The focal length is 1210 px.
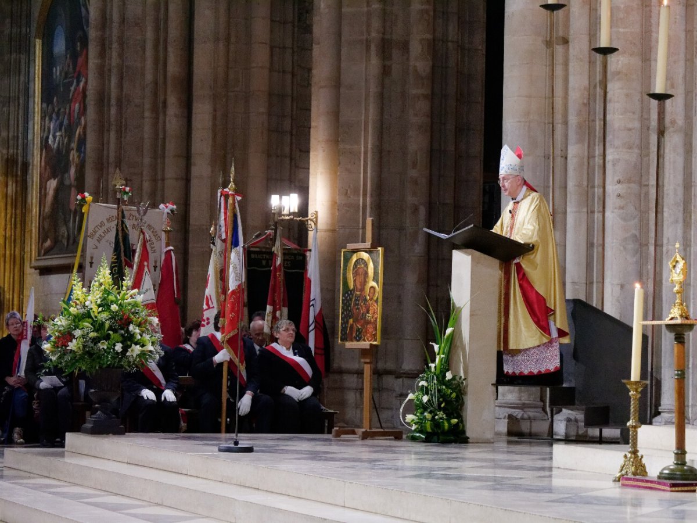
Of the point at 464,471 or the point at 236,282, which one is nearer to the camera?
the point at 464,471

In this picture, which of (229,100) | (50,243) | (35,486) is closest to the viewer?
(35,486)

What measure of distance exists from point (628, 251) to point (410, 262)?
19.8 feet

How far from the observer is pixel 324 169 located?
1627 centimetres

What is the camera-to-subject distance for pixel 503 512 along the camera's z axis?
542 cm

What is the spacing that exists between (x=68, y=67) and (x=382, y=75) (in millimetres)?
9838

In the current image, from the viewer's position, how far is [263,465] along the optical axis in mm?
7484

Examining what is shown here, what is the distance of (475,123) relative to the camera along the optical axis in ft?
57.7

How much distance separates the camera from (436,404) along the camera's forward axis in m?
9.37

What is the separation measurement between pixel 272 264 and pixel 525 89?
5180 mm

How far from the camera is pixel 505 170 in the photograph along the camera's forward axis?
9500 millimetres

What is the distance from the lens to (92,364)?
34.3 feet

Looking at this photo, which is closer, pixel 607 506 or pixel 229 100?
pixel 607 506

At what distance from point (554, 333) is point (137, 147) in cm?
1228

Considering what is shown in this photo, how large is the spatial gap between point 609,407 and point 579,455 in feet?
8.72

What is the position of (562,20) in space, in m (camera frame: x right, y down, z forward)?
(2.03, -2.29, 11.48)

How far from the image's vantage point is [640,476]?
6.45 metres

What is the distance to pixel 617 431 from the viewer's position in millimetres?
10938

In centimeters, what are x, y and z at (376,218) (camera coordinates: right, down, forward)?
(38, -58, 1616)

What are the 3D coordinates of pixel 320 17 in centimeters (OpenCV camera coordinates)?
(-39, -340, 1686)

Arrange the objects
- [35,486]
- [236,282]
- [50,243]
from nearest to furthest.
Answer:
[35,486] → [236,282] → [50,243]

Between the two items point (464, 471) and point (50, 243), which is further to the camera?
point (50, 243)

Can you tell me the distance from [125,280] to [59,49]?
15.0 metres
